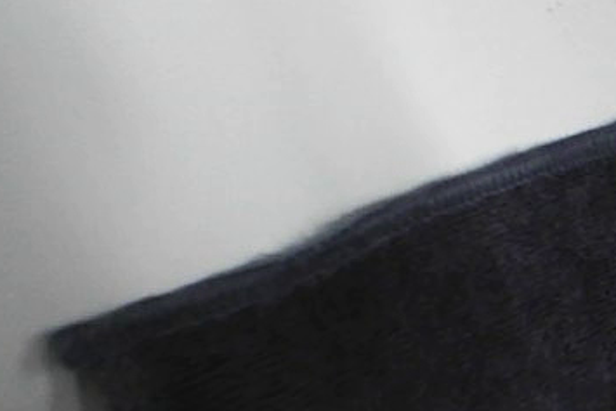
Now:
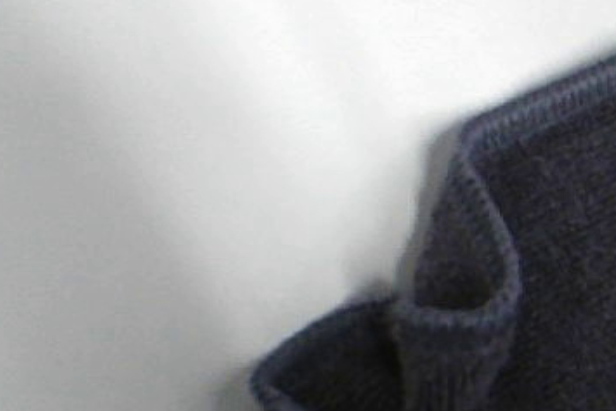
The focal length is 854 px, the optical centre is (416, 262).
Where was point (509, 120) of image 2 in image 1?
[615, 137]
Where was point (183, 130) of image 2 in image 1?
[402, 109]
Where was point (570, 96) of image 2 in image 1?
out of view
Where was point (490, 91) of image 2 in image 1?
[602, 112]
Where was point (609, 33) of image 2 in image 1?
out of view
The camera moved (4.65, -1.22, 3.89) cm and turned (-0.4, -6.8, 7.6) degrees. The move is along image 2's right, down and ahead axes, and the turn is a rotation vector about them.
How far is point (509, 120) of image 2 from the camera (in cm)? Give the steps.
Match in image 1: (615, 137)
Lens distortion: small
With the camera's turn undone = (615, 137) rotated by (0.4, 6.8, -7.6) degrees = (706, 93)
Disparity in x = 706 - 509 = 197 px
Pixels from centre = 706 - 416 = 290 px
Depth = (focal length * move right - pixels from centre * move ahead) / disparity = (854 * 4.65 - 290 * 3.89) / 197 = (3971.1 - 1128.1) / 197 = 2843 / 197 = 14.4 cm
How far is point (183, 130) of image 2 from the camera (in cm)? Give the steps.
Match in image 1: (402, 109)
Lens distortion: small
With the camera's turn undone = (402, 109) rotated by (0.4, 6.8, -7.6) degrees = (483, 99)
Disparity in x = 483 - 183 = 300 px
Pixels from centre = 483 - 416 = 67 px
Depth = (focal length * move right - pixels from centre * move ahead) / disparity = (854 * 4.65 - 67 * 3.89) / 300 = (3971.1 - 260.63) / 300 = 3710.47 / 300 = 12.4 cm
